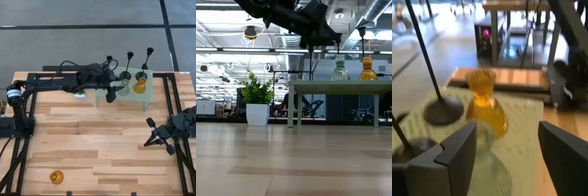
Query: Looking at this photo, what's the depth of the amber holder located at (484, 103)? In cm, please.
Result: around 23.8cm
Query: Of the spot at pixel (395, 78) and the spot at pixel (553, 75), which has the smaller depth?
Result: the spot at pixel (553, 75)
Query: distance from camera to the spot at pixel (401, 70)? In cm, please.
Result: around 245.1cm
